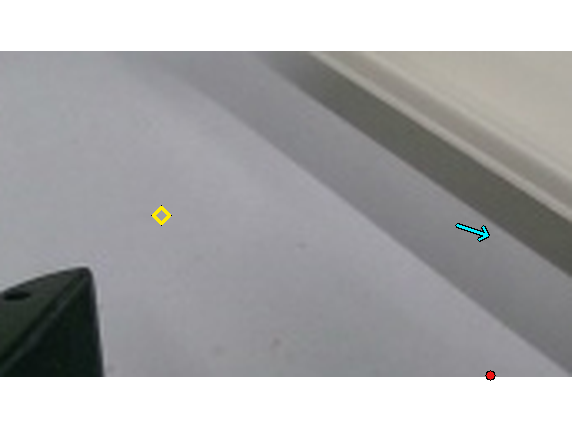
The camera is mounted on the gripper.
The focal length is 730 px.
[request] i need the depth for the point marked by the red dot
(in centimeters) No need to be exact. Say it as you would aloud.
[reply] Thirteen centimetres.
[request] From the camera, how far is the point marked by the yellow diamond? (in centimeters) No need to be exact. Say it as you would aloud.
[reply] Fifteen centimetres.
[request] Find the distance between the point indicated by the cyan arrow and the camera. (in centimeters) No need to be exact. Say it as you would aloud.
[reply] Fifteen centimetres.
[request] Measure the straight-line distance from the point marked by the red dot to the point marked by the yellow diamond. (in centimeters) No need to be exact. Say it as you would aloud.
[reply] Seven centimetres.
